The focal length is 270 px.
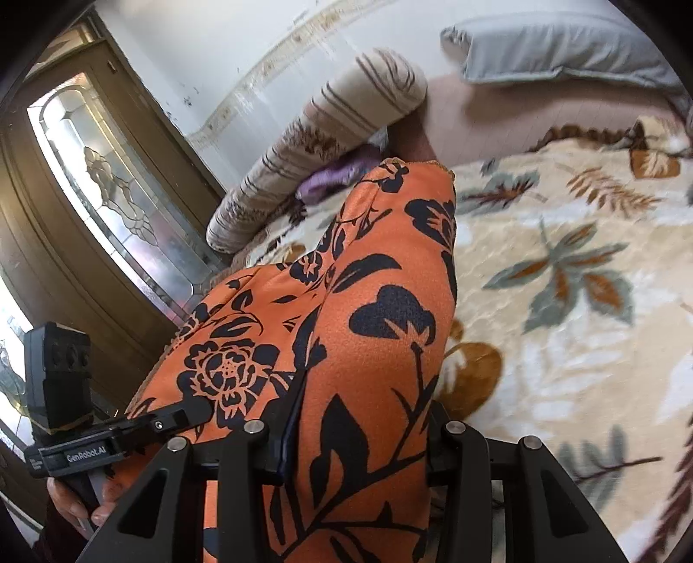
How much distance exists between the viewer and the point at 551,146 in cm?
31.0

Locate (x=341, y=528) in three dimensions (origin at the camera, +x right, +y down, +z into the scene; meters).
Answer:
(-0.003, 0.070, 0.062)

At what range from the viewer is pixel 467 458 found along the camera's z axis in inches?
2.59

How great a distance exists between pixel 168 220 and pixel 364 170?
0.86 m

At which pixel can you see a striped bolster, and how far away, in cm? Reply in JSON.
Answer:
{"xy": [312, 160], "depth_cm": 50.4}

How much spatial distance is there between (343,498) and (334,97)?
51.4 centimetres

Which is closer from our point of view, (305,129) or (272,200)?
(305,129)

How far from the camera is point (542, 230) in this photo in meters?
0.24

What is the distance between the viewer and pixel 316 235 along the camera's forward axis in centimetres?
52.5

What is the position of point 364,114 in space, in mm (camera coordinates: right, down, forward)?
(25, -347, 397)

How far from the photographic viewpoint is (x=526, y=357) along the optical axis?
0.17 metres

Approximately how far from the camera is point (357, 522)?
63 millimetres

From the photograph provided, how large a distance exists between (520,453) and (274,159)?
0.60 m

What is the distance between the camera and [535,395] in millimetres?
149

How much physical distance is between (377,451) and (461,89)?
0.59 m

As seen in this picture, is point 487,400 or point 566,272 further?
point 566,272

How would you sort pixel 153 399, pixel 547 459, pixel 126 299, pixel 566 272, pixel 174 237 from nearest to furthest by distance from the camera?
pixel 547 459, pixel 153 399, pixel 566 272, pixel 126 299, pixel 174 237

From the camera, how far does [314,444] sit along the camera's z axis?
7.6cm
